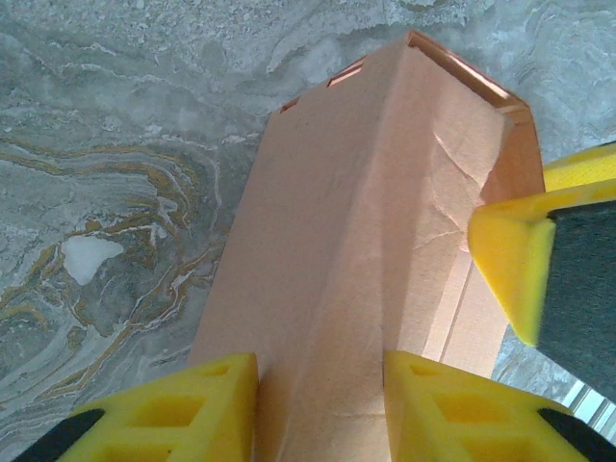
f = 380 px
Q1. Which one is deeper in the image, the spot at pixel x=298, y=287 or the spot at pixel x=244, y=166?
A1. spot at pixel x=244, y=166

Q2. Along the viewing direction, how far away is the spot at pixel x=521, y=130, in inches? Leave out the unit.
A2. 4.0

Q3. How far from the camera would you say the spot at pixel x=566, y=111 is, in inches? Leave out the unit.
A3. 9.6

